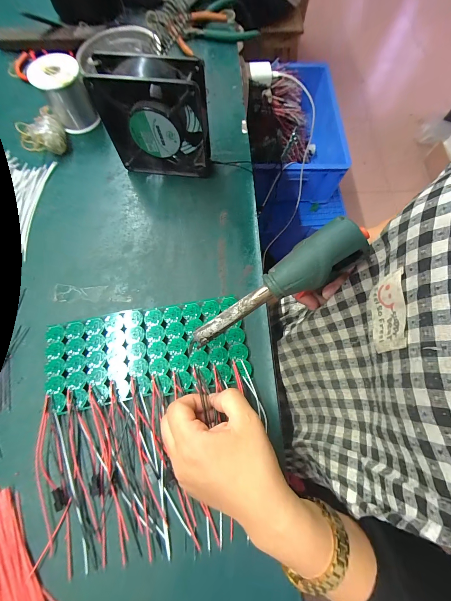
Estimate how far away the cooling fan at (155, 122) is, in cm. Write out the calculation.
Endpoints: (85, 88), (206, 88)
Real size ≈ 14.8 cm
Size in pixels = 206 - 85 = 121 px
Focal length ≈ 250 px
Distance from the camera = focal length × real size / size in pixels = 250 × 14.8 / 121 = 30.6 cm
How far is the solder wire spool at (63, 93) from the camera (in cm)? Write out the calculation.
Endpoints: (46, 54), (78, 134)
Real size ≈ 12.4 cm
Size in pixels = √((78 - 46)² + (134 - 54)²) = 86 px
Distance from the camera = focal length × real size / size in pixels = 250 × 12.4 / 86 = 36.0 cm
